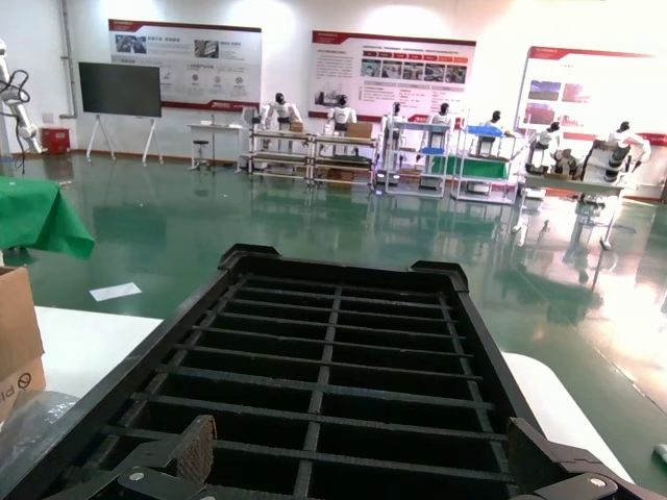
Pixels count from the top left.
By my estimate, pixel x=514, y=410 is 1.1 ft from the camera.
The depth of pixel x=164, y=281 is 8.8 ft.
Pixel x=165, y=211 and pixel x=100, y=28 differ in depth, and the closer of them is pixel x=165, y=211.
The distance between the lens and pixel x=643, y=256 is 14.0 ft.
Looking through the camera, pixel x=652, y=116 is about 19.4 ft away.
The z-distance from the camera to pixel x=79, y=303 is 7.4 ft.
